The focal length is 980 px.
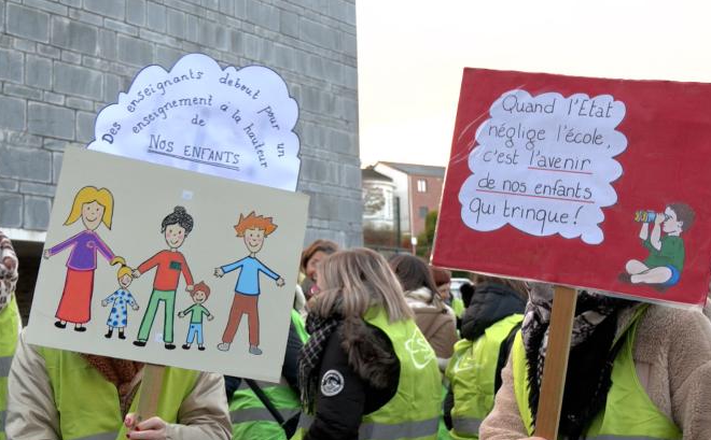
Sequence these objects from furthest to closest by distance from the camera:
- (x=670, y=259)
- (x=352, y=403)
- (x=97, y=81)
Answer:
1. (x=97, y=81)
2. (x=352, y=403)
3. (x=670, y=259)

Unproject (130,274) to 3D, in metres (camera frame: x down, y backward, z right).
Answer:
(0.17, -2.96, -0.68)

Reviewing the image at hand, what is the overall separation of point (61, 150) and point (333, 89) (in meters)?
3.95

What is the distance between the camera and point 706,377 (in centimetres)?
249

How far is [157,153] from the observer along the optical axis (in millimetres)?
3185

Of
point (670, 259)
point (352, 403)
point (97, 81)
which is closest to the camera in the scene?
point (670, 259)

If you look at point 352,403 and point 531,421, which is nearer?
point 531,421

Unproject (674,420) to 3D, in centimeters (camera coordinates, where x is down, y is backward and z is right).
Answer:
(53, -258, 84)

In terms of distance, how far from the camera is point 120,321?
2.94 meters

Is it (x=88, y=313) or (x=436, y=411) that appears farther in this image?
(x=436, y=411)

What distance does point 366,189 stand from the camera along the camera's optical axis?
186 feet

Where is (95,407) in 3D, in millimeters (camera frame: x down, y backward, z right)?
(603, -3155, -837)

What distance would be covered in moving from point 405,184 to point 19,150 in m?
69.4

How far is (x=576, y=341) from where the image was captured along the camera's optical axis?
276cm

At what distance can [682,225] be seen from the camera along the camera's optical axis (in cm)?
258

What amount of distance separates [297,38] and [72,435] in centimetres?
875

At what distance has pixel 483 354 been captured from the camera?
203 inches

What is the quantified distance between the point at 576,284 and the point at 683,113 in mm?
535

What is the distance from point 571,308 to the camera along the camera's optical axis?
8.63ft

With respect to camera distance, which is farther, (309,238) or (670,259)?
(309,238)

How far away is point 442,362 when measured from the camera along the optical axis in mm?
5742

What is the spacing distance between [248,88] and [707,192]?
151 cm

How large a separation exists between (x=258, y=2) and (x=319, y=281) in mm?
7081
